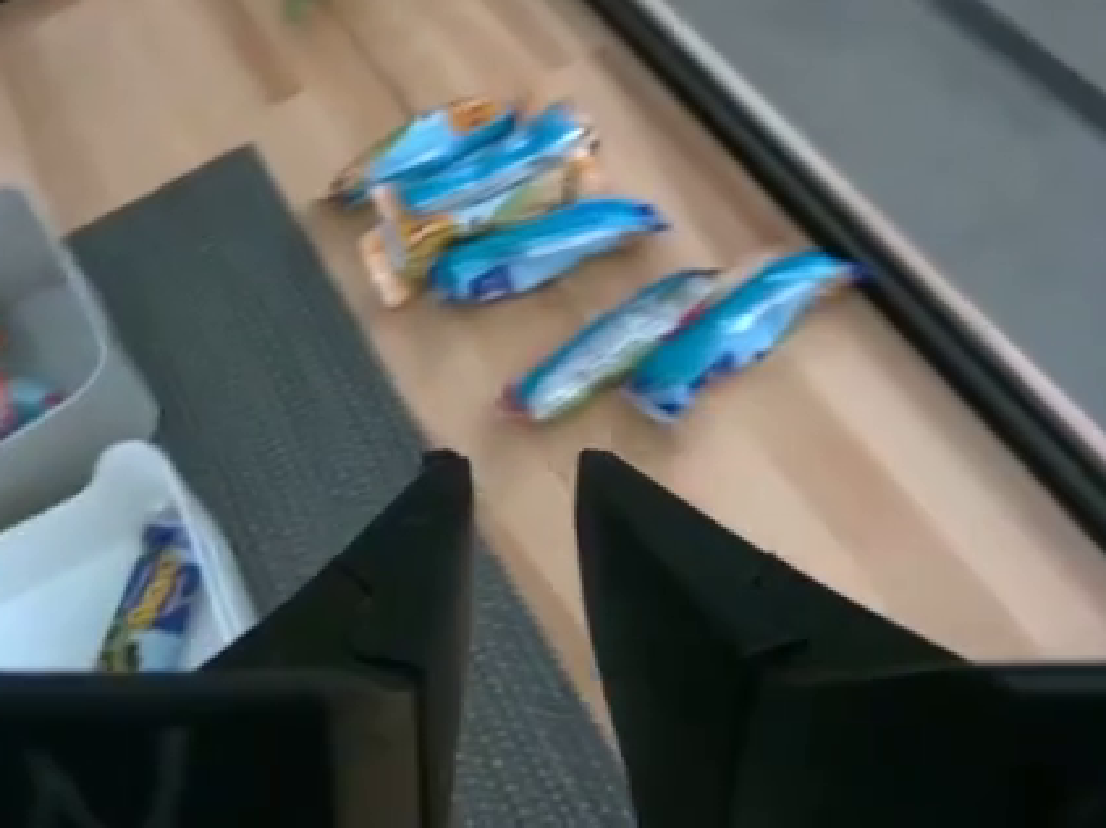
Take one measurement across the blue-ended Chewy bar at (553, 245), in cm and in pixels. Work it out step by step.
Physical size ≈ 12.3 cm
Opposite edges: (435, 287), (657, 210)
Apparent size = sqrt((657 - 435)^2 + (287 - 210)^2) = 235 px
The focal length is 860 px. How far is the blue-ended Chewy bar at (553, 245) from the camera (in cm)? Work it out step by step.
Distance = focal length * physical size / apparent size = 860 * 12.3 / 235 = 45.0 cm
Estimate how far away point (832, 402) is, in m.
0.413
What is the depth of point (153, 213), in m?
0.504
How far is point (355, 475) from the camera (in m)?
0.420
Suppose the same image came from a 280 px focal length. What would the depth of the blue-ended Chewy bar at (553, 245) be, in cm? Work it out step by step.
Distance = focal length * physical size / apparent size = 280 * 12.3 / 235 = 14.7 cm
